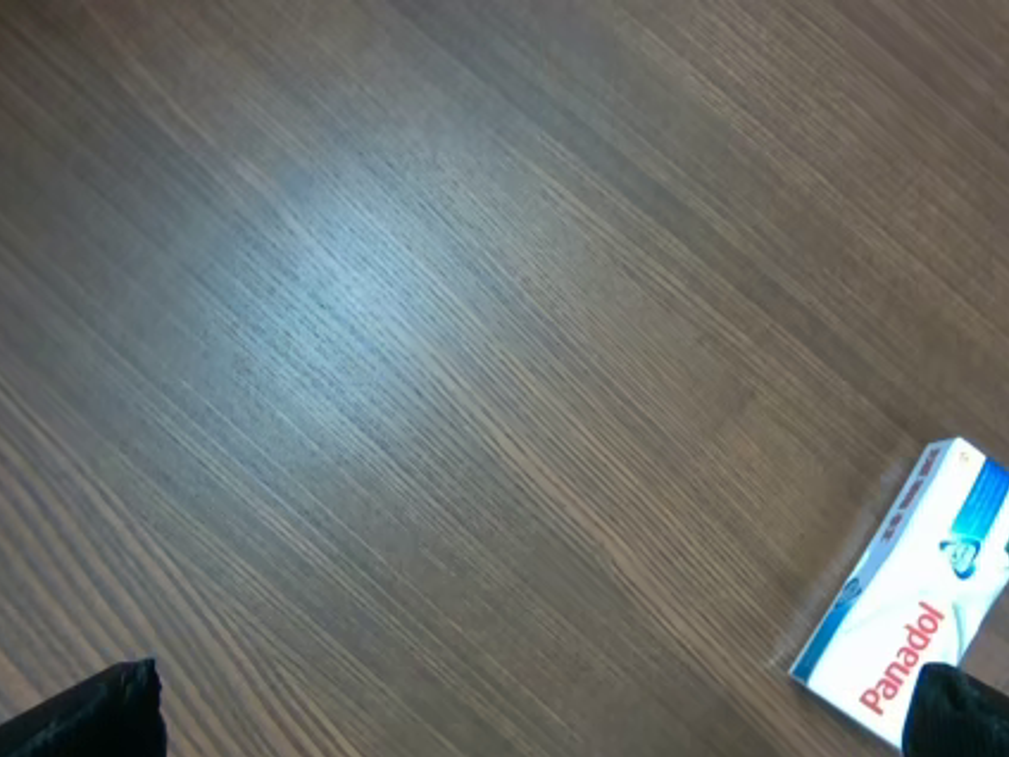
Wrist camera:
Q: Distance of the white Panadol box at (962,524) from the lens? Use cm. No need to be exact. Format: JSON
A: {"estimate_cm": 31}
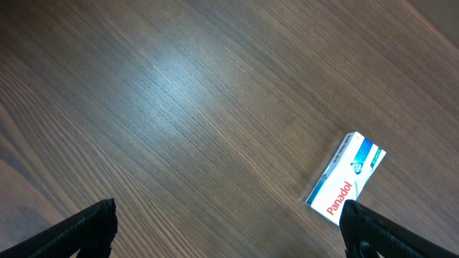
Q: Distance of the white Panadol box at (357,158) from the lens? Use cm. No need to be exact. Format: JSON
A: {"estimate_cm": 31}
